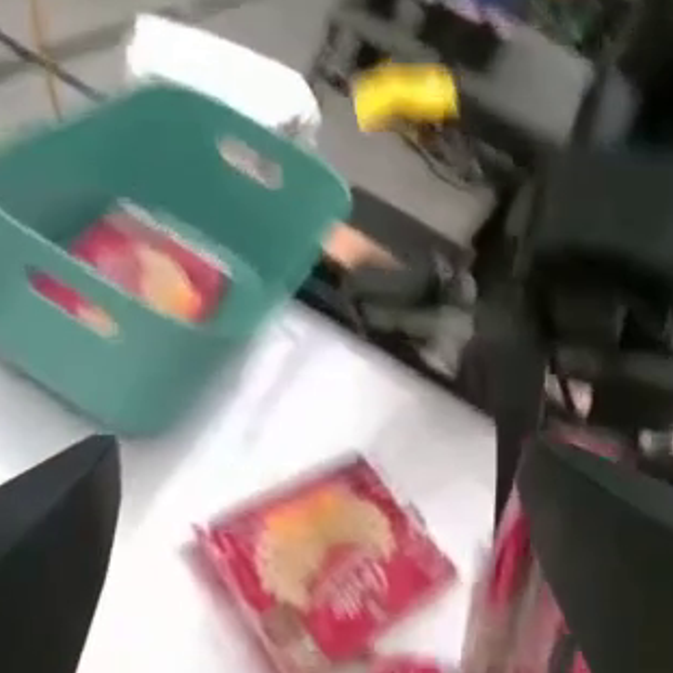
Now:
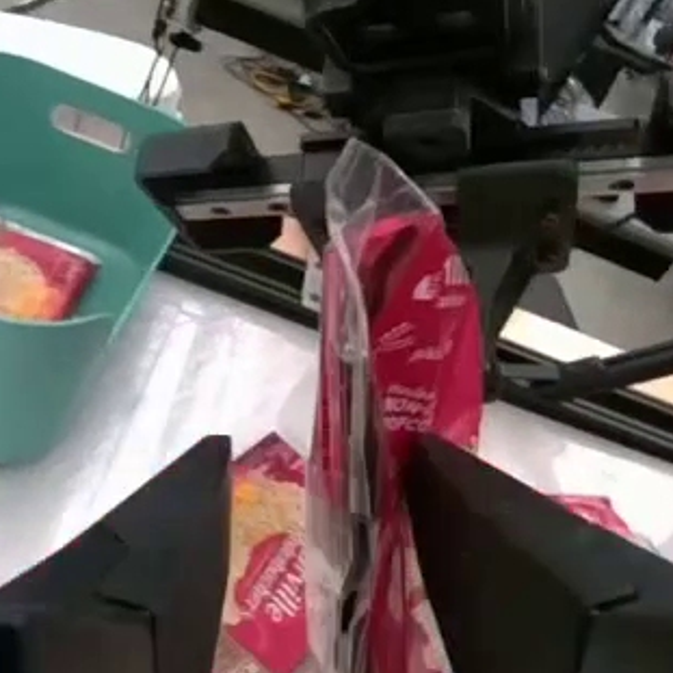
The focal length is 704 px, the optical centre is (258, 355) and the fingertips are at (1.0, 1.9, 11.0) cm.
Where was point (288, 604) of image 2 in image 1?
[351, 605]
